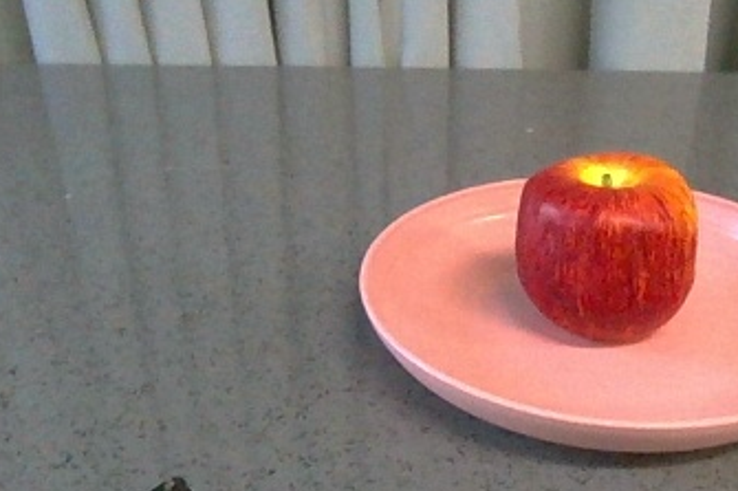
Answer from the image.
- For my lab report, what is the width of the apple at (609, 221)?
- That'd be about 6.6 cm.
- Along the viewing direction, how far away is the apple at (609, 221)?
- Around 30.9 cm.
